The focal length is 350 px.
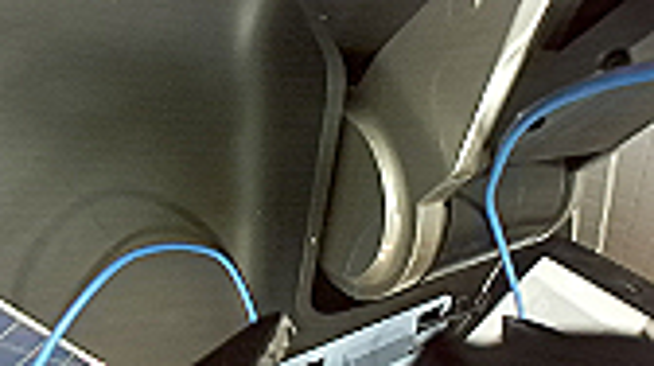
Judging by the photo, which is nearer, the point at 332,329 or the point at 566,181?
the point at 566,181

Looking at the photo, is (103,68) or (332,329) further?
(332,329)

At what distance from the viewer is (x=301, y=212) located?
0.666 ft

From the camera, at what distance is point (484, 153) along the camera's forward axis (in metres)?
0.155

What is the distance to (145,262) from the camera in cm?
19.3

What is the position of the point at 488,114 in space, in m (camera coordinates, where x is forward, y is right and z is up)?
(0.145, 0.069, 0.033)

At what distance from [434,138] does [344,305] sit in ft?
0.526

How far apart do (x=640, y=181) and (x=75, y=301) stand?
1464mm

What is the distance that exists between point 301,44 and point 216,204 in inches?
3.97

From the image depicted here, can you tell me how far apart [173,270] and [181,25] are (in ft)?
0.435

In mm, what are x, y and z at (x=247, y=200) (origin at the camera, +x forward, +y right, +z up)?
(212, -46, -5)

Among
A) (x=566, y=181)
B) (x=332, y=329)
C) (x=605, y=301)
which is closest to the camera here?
(x=566, y=181)

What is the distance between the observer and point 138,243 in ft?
0.618

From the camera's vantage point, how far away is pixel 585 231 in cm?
145.7

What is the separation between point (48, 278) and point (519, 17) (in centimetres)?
24.0

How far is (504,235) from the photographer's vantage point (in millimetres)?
209

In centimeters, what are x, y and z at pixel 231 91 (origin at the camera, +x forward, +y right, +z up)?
(18.7, -4.9, 5.4)

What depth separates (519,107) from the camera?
14.0 centimetres

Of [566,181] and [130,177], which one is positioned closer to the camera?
[130,177]

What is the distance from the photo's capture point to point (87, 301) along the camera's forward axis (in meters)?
0.182

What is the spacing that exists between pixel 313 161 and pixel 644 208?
1.462 m

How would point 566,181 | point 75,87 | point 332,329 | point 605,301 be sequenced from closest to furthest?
point 75,87
point 566,181
point 332,329
point 605,301

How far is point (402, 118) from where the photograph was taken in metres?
0.166
